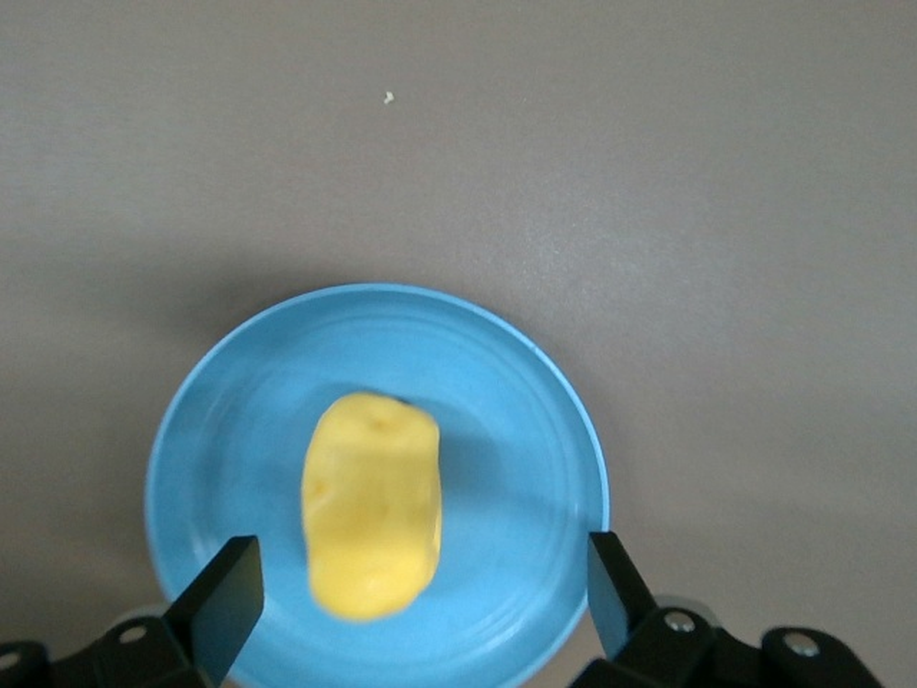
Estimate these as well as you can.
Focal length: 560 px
**how far is the plate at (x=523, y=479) away from the gripper tips
Report lengths in inches.**
Roughly 3.7 inches

